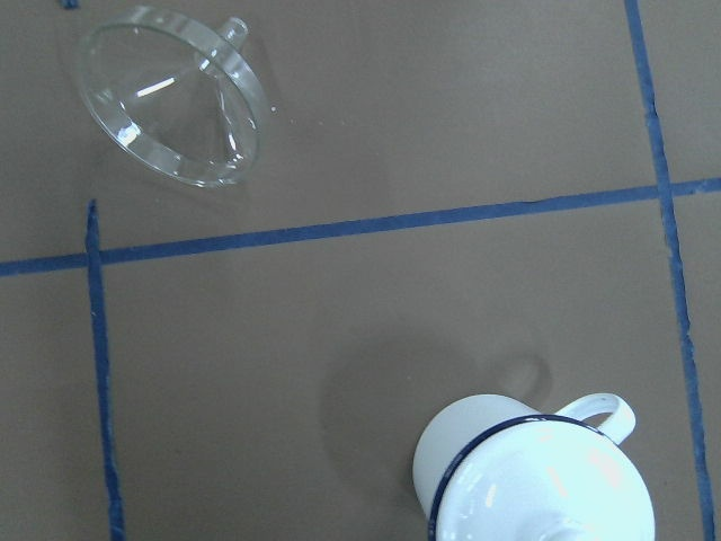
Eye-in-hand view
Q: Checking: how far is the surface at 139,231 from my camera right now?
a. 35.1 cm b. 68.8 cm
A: a
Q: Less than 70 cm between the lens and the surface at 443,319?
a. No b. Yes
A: b
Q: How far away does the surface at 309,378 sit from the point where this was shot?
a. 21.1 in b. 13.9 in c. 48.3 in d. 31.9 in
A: b
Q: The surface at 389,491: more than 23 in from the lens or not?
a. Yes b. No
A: b
